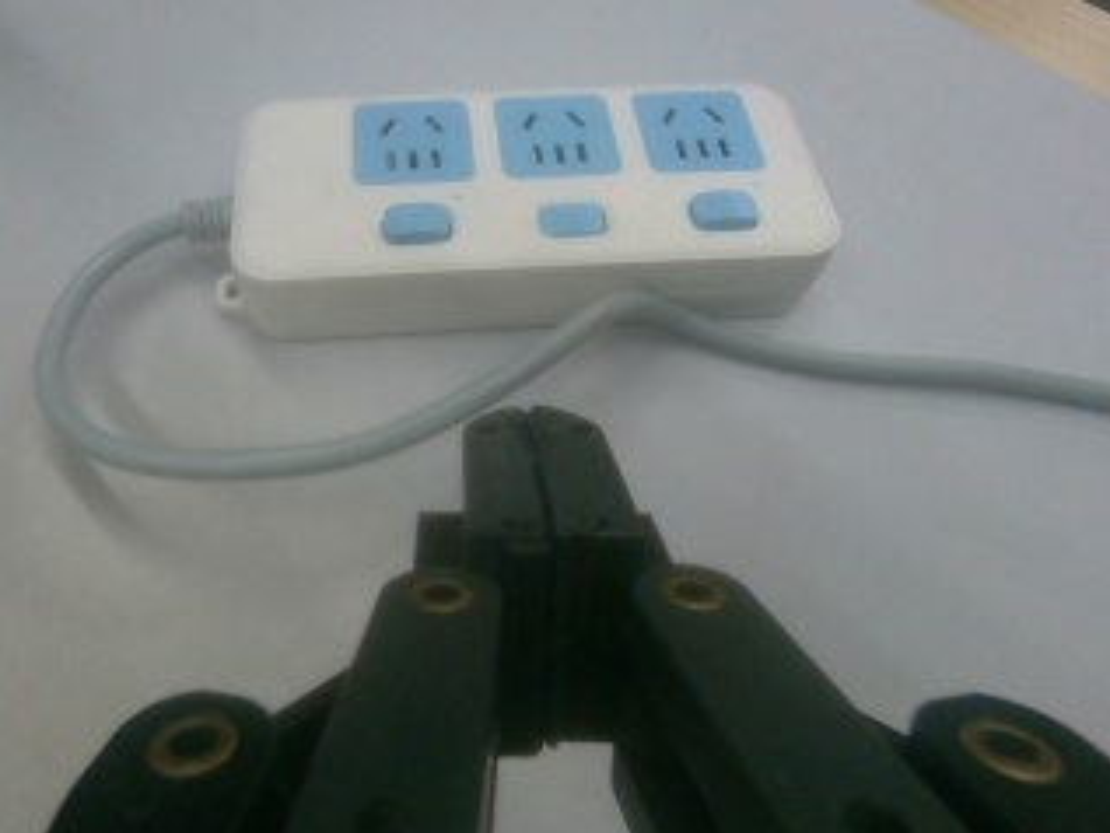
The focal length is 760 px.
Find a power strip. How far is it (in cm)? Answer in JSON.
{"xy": [467, 211], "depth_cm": 20.9}
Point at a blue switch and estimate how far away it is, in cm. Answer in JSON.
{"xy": [414, 222], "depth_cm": 20.4}
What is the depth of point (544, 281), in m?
0.206
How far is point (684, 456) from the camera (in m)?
0.206
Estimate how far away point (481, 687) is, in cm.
6.0
